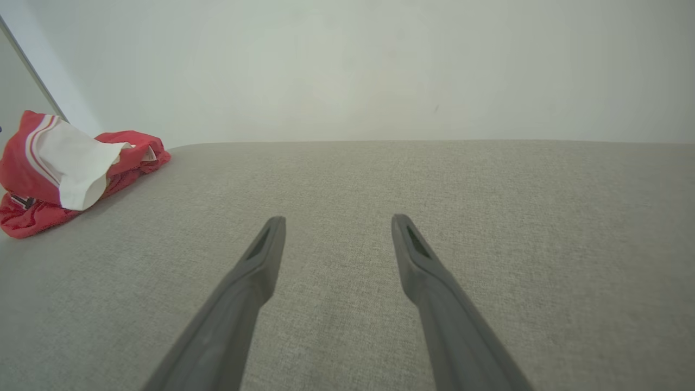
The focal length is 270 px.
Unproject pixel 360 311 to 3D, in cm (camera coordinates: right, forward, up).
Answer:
(0.7, 16.0, -5.7)

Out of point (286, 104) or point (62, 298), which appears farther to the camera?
point (286, 104)

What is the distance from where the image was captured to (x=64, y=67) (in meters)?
0.78

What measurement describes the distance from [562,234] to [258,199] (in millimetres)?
264

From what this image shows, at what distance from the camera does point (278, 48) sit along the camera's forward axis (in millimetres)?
545

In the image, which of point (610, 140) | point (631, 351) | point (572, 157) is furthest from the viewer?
point (610, 140)

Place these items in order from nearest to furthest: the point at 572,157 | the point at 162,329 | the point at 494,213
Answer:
the point at 162,329 < the point at 494,213 < the point at 572,157

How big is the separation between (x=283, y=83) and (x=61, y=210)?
0.45m

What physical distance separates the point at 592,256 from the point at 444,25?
43.6 centimetres

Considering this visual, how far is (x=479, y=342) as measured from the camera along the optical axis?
0.06m

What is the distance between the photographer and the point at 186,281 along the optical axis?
0.20m

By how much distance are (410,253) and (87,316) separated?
25.1 cm

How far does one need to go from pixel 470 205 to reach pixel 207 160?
0.37 metres

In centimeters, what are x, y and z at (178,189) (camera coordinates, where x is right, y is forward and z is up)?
(-21.3, 33.0, 3.5)

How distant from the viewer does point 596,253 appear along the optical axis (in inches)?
6.50

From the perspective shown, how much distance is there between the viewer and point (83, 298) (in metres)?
0.21

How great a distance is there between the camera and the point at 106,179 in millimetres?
343

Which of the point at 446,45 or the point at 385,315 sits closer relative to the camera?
the point at 385,315

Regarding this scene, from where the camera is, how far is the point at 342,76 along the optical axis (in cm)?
53.3

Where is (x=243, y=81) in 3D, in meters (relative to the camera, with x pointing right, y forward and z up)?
(-0.243, 0.610, 0.317)

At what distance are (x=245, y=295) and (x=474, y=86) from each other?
0.53 meters

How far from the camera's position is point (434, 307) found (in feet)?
0.24

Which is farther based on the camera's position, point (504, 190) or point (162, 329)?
point (504, 190)
